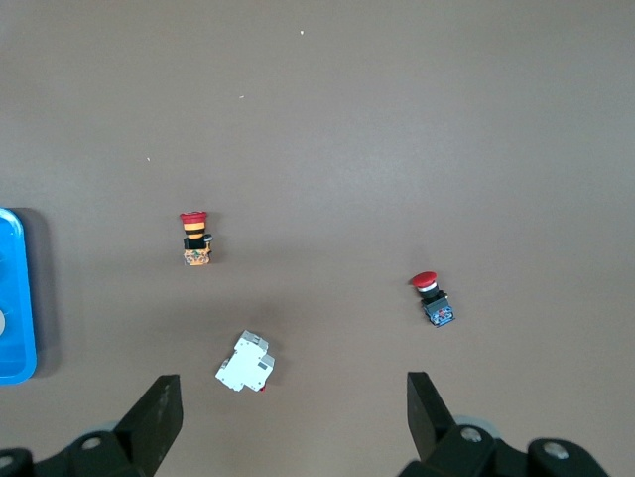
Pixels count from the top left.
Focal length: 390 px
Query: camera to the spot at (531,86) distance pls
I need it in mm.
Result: 569 millimeters
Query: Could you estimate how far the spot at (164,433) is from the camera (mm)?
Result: 132 millimeters
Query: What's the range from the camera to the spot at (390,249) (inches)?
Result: 23.3 inches
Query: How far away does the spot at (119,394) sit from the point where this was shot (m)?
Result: 0.606 meters
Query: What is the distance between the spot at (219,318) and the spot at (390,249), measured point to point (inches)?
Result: 11.2 inches
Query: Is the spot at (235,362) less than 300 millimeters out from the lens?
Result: Nope
